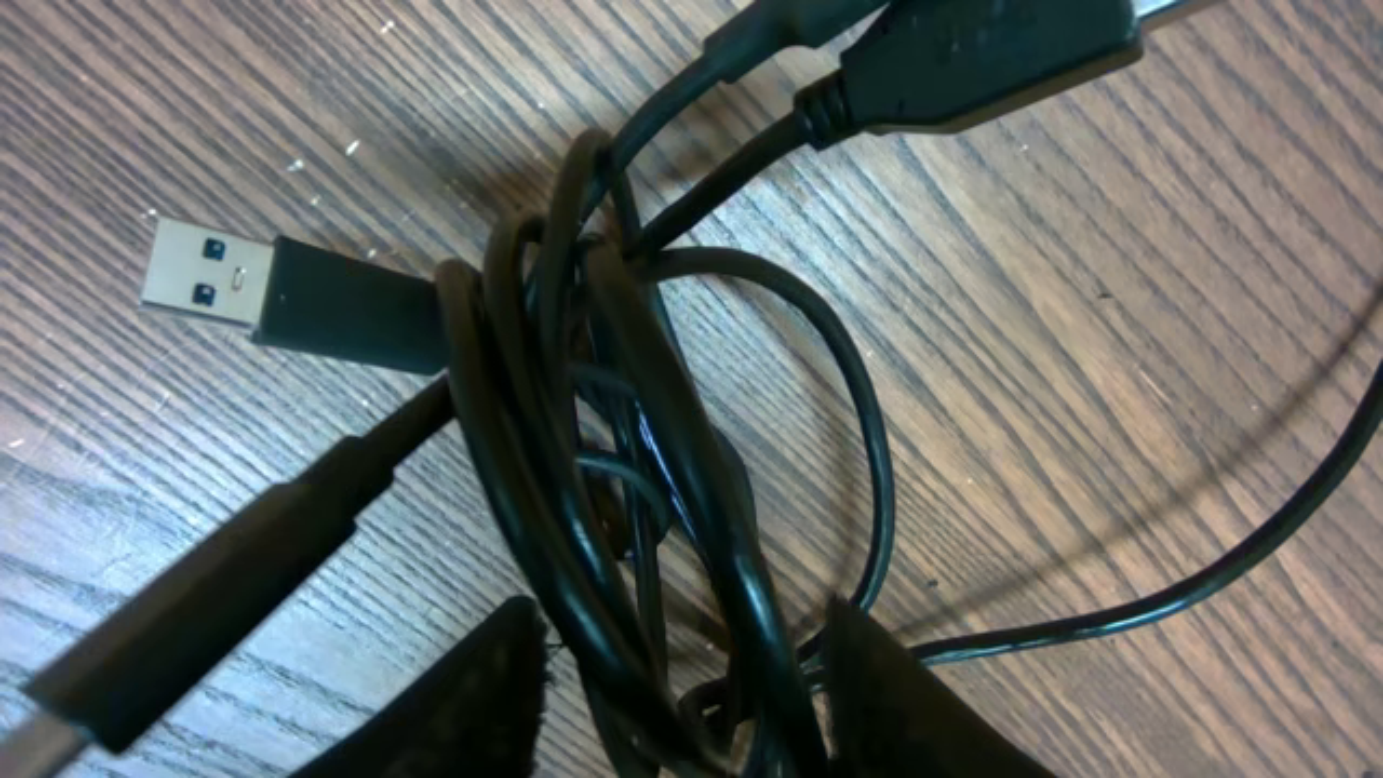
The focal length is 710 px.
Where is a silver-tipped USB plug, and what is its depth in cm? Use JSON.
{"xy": [217, 273], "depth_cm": 8.7}
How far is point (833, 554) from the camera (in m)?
0.164
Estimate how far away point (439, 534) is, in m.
0.148
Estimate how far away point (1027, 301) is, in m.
0.161
